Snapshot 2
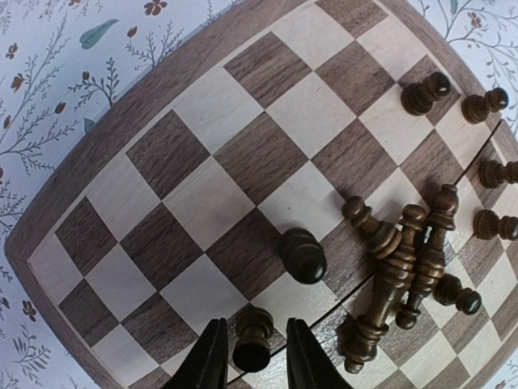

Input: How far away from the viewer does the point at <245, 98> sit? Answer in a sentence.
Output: From the lens, the point at <245, 98> is about 11.9 cm away.
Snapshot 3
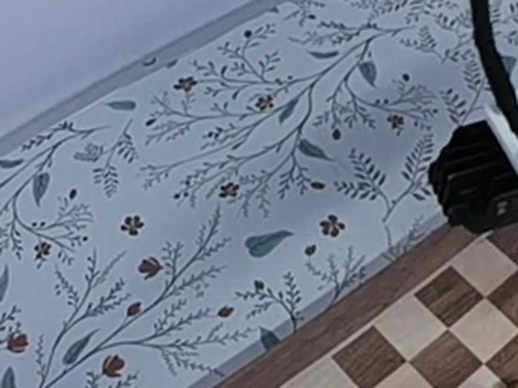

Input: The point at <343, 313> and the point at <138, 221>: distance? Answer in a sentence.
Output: The point at <343, 313> and the point at <138, 221> are 17.1 cm apart.
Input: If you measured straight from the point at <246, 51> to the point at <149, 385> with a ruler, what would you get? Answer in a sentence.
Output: The distance separating the point at <246, 51> and the point at <149, 385> is roughly 30.5 cm.
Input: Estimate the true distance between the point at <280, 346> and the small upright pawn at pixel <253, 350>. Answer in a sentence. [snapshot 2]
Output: As the crow flies, the point at <280, 346> to the small upright pawn at pixel <253, 350> is 3.8 cm.
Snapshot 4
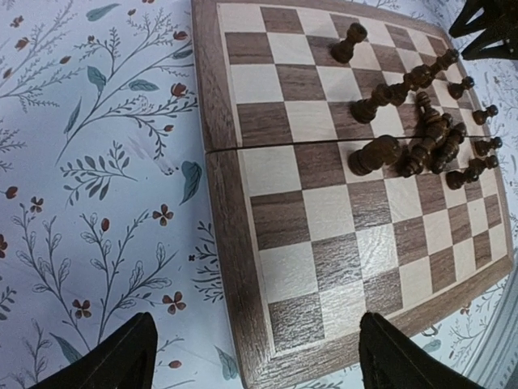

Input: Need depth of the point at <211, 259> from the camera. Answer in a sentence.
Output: The depth at the point at <211, 259> is 16.4 cm.
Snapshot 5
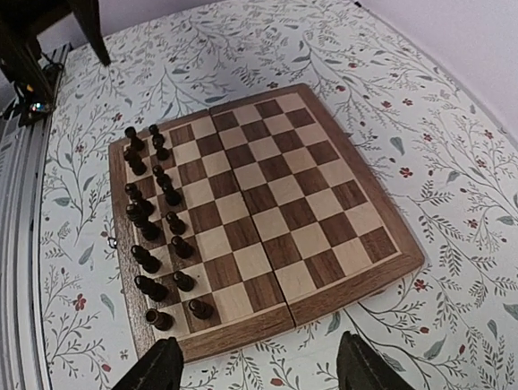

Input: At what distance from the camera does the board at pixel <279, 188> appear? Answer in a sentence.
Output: The board at pixel <279, 188> has a depth from the camera of 31.7 cm.
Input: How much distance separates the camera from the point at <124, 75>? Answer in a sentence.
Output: Relative to the camera, the point at <124, 75> sits at a depth of 50.1 cm.
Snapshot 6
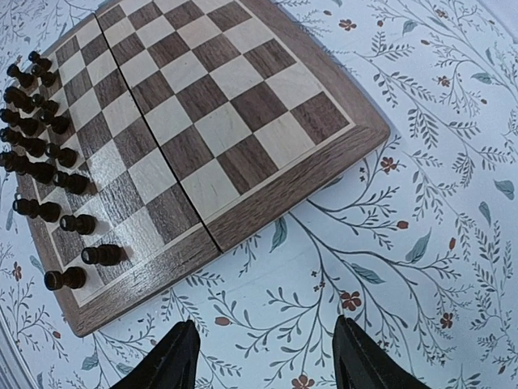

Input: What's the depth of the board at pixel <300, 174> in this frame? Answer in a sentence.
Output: Looking through the camera, the board at pixel <300, 174> is about 17.4 cm away.
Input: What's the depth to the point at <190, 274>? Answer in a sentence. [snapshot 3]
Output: From where the picture was taken, the point at <190, 274> is about 42.5 cm away.
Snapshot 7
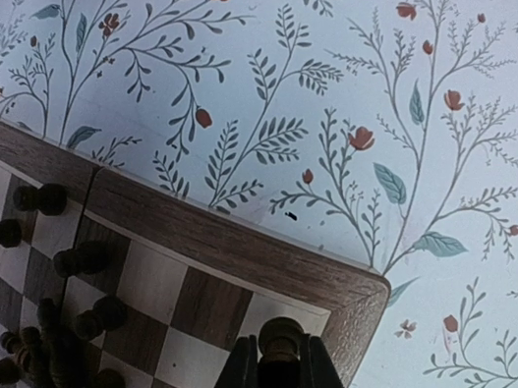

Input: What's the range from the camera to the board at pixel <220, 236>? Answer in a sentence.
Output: The depth of the board at pixel <220, 236> is 13.8 cm.
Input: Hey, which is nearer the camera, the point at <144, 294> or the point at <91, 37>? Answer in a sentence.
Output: Between the point at <144, 294> and the point at <91, 37>, the one closer to the camera is the point at <144, 294>.
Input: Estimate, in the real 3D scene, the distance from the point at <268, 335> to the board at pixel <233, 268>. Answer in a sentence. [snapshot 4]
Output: The distance of the point at <268, 335> from the board at pixel <233, 268> is about 4.4 cm.
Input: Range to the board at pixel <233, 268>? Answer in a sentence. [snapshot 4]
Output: The z-distance from the camera to the board at pixel <233, 268> is 14.1 cm.
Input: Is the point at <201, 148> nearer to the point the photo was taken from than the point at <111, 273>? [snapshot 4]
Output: nope
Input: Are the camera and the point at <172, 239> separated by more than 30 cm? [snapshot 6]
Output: nope
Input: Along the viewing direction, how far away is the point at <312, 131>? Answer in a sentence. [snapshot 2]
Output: Seen from the camera, the point at <312, 131> lies at a depth of 11.8 cm.
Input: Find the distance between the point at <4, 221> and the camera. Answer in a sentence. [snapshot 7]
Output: The depth at the point at <4, 221> is 14.7 cm.
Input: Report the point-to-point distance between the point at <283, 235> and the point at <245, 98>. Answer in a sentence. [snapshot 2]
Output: The vector from the point at <283, 235> to the point at <245, 98> has a length of 6.2 cm.
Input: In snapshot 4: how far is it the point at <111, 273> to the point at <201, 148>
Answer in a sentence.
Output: The straight-line distance between the point at <111, 273> and the point at <201, 148> is 9.9 cm.
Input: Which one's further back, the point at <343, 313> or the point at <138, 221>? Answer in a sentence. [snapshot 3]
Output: In terms of distance to the camera, between the point at <343, 313> and the point at <138, 221> the larger belongs to the point at <138, 221>.
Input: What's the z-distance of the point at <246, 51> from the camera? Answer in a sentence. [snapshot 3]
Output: In camera coordinates, the point at <246, 51> has a depth of 55.8 cm.
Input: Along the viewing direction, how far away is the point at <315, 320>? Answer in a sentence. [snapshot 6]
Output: The photo places the point at <315, 320> at a depth of 18.1 cm.
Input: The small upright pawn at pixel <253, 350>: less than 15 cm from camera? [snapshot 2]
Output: yep
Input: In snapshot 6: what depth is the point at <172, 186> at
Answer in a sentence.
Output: The point at <172, 186> sits 17.7 cm from the camera.
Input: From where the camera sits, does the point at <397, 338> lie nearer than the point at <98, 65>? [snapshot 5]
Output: yep
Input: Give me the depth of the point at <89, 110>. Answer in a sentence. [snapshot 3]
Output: The distance between the lens and the point at <89, 110> is 54.0 cm.
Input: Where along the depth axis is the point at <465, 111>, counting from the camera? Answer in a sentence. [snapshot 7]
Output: The estimated depth of the point at <465, 111> from the camera is 14.9 cm.
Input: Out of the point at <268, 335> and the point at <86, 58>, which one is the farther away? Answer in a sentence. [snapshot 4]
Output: Of the pair the point at <268, 335> and the point at <86, 58>, the one farther out is the point at <86, 58>.
